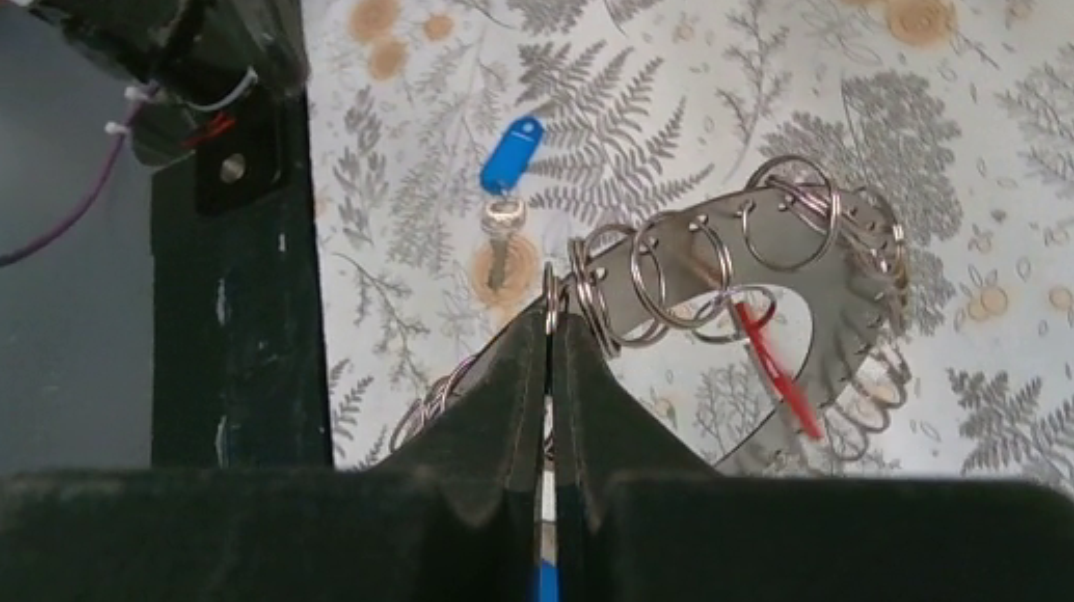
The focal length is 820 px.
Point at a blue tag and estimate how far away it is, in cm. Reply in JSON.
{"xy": [509, 158], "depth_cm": 44.6}
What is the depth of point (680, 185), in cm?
40.6
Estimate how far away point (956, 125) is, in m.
0.364
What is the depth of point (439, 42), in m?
0.505
